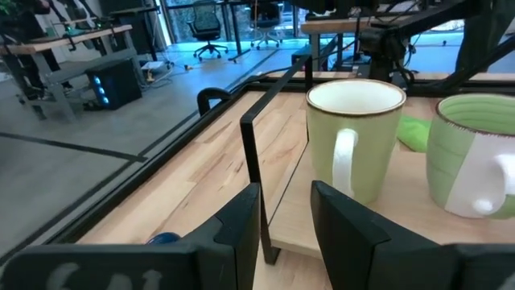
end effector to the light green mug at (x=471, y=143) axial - 4.2 in
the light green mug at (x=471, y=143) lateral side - right
